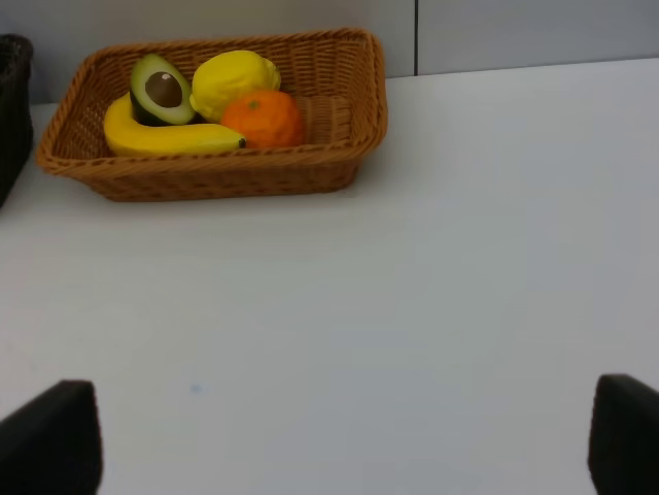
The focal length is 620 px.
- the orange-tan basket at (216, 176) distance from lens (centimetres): 53
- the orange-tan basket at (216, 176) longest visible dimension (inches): 12
